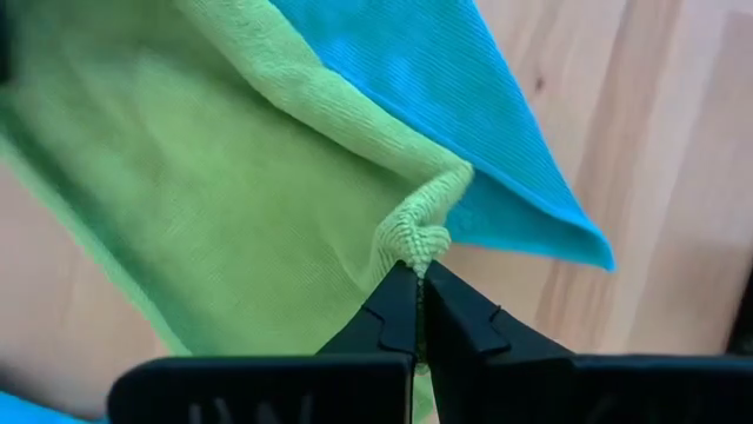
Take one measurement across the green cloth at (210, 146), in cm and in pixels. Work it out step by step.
True size ≈ 15.0 cm
Edges: (108, 274), (300, 37)
Size in the image = sqrt((300 - 108)^2 + (274 - 37)^2) = 305 px
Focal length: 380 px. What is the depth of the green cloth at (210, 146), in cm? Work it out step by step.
Distance = focal length * true size / size in the image = 380 * 15.0 / 305 = 18.7 cm
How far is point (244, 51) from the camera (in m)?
0.166
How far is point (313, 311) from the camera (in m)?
0.194
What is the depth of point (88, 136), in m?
0.190
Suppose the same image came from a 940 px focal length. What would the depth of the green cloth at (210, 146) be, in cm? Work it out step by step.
Distance = focal length * true size / size in the image = 940 * 15.0 / 305 = 46.2 cm
